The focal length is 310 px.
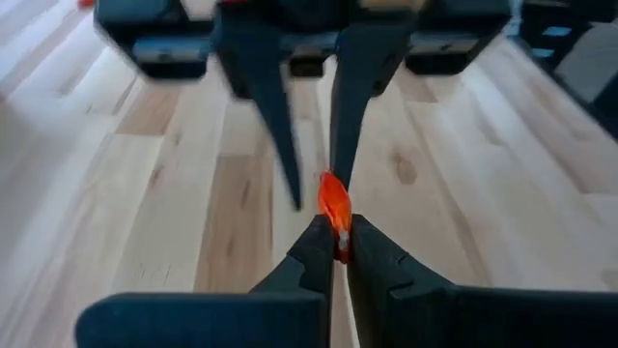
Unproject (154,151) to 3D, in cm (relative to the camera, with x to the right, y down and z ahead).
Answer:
(-12.1, -1.9, 24.0)

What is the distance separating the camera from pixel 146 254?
0.185 meters

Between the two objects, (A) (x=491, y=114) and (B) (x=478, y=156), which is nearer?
(B) (x=478, y=156)

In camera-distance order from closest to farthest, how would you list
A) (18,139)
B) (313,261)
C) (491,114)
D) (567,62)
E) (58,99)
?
(313,261) → (18,139) → (58,99) → (491,114) → (567,62)

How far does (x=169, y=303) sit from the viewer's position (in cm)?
3.4

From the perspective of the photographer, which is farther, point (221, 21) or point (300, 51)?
point (300, 51)

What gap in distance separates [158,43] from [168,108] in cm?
13.7

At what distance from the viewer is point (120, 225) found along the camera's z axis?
195mm

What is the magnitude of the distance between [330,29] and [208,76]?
0.202m

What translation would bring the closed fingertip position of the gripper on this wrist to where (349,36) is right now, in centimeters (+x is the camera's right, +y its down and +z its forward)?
(0.6, -7.8, 2.1)

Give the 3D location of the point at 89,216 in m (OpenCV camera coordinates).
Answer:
(-0.141, 0.025, 0.197)

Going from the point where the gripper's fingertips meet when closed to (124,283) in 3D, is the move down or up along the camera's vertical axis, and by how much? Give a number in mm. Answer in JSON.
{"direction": "down", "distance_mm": 40}

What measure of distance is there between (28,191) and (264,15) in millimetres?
195

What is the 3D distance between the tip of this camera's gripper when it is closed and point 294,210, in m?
0.113

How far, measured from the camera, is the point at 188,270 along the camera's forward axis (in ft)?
0.598

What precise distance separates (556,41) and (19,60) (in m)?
0.832

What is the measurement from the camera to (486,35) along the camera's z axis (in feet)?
0.496

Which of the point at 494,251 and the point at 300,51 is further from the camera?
the point at 494,251

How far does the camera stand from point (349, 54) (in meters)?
0.133

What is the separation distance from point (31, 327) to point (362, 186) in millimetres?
210

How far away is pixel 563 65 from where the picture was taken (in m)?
0.640

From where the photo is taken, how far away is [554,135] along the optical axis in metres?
0.321

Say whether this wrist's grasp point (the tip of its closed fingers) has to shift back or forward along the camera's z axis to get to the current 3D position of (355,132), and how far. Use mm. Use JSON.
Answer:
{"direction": "forward", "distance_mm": 26}

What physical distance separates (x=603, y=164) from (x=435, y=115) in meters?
0.164

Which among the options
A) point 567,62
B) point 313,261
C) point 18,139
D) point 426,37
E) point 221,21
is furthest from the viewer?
point 567,62

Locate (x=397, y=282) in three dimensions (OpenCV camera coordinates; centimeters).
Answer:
(1.7, 2.1, 6.1)

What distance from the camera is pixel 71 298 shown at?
0.164 m
